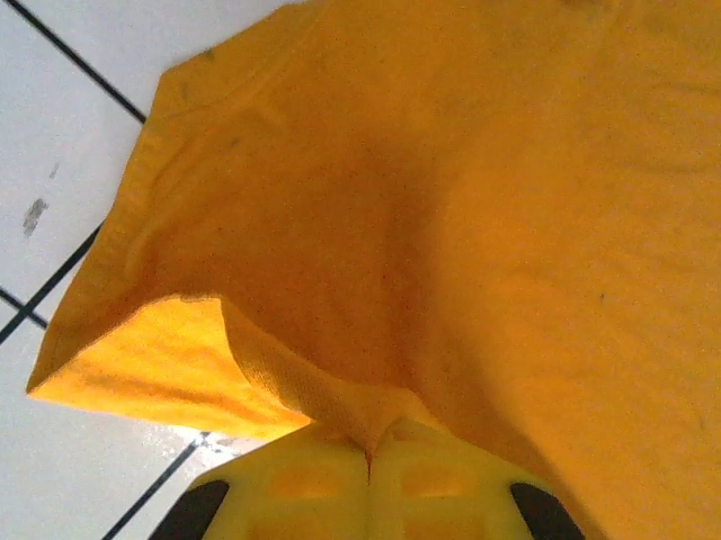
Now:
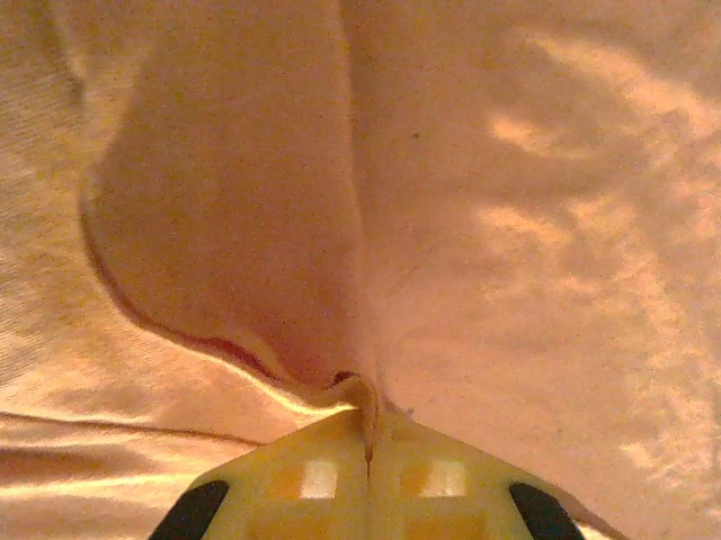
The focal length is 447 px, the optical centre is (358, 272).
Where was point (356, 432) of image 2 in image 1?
on the gripper
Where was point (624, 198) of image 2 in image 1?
[600, 359]
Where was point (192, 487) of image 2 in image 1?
on the gripper
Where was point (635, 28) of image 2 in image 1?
[590, 277]
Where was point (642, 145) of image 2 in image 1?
[606, 331]
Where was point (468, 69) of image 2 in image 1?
[502, 299]
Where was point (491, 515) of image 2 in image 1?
on the gripper
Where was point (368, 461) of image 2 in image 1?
on the gripper
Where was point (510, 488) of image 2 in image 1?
on the gripper
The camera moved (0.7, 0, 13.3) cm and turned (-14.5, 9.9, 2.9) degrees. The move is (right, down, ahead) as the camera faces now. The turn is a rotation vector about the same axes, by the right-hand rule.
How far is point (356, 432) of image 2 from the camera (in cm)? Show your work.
Match in image 1: it moves with the camera, so can't triangulate
Depth by eye ≈ 8.0 cm
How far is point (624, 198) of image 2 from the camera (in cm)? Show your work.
Match in image 1: (600, 359)
Lens distortion: small
Corrected for the turn = (600, 359) rotated by (14.5, -9.9, -2.9) degrees = (506, 233)
Shift in x = 506 − 624 = -118 px
Pixels from centre = 506 − 358 = 148 px
Depth = (focal length × move right − pixels from centre × move ahead) ÷ shift = (447 × 0.7 − 148 × 13.3) ÷ (-118) = (312.9 − 1968.4) ÷ (-118) = -1655.5 ÷ (-118) = 14.0 cm
